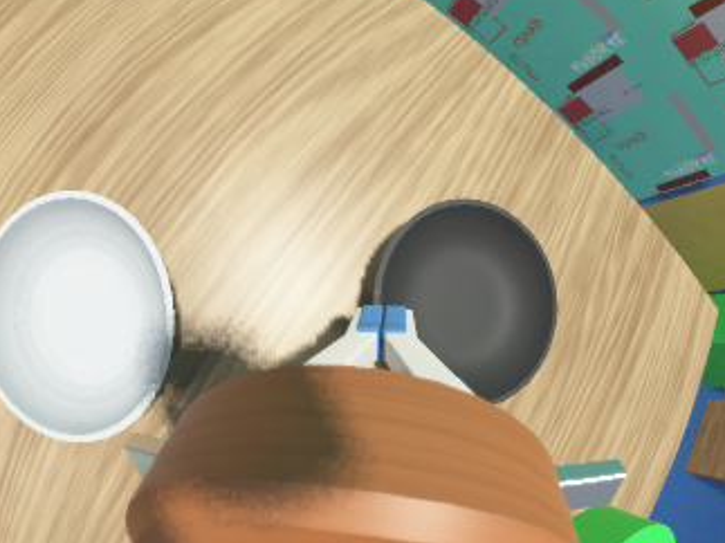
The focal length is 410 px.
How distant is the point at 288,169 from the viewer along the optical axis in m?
0.192

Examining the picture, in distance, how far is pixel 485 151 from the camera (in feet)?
0.735

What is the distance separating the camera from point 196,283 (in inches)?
6.90

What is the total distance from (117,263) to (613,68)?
51.0 centimetres

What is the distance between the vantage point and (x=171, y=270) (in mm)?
173

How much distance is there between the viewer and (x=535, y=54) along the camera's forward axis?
1.417ft

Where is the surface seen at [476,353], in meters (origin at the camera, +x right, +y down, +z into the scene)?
(0.059, 0.043, 0.203)

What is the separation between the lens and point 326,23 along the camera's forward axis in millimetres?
206

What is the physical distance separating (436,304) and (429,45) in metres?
0.157

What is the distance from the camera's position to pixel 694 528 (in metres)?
1.233

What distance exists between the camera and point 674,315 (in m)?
0.260

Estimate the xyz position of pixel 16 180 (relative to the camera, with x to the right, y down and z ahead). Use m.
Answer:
(-0.178, -0.042, 0.153)
